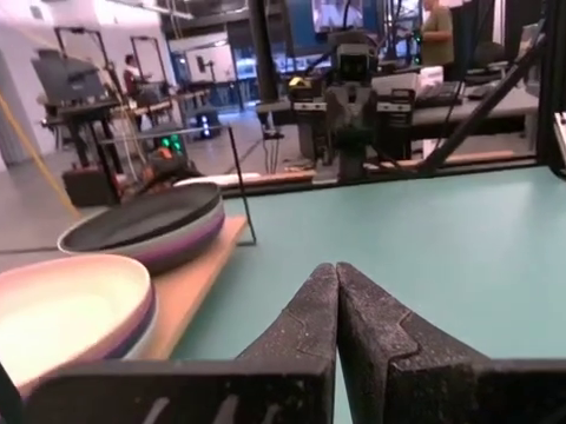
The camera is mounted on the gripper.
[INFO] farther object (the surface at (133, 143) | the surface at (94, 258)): the surface at (133, 143)
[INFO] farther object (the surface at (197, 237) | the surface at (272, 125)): the surface at (272, 125)
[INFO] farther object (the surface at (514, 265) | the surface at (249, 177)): the surface at (249, 177)
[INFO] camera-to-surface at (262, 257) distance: 54 centimetres
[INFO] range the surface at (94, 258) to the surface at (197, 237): 11 centimetres
